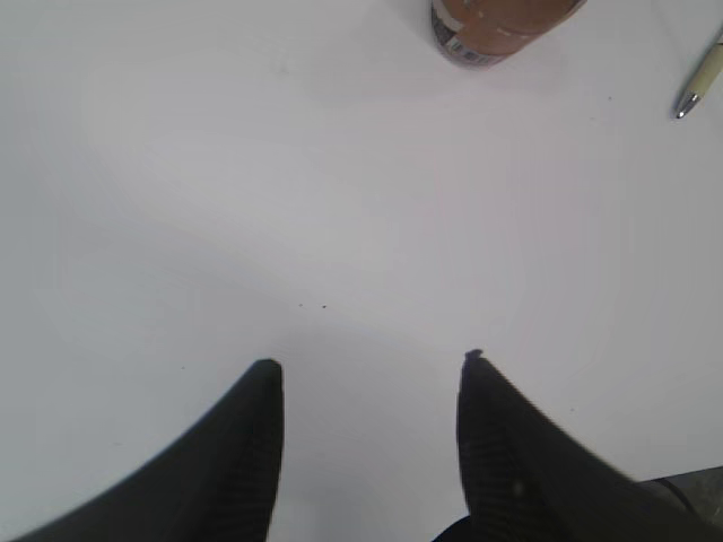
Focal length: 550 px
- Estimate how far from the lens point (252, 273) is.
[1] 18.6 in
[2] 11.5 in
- [2] 11.5 in
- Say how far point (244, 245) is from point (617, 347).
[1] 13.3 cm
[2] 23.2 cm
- [2] 23.2 cm
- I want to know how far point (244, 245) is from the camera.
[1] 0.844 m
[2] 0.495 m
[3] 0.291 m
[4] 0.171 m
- [3] 0.291 m
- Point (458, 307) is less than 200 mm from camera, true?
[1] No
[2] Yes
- [1] No
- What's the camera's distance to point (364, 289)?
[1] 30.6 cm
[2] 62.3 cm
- [1] 30.6 cm
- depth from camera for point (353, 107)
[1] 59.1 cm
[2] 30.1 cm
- [2] 30.1 cm
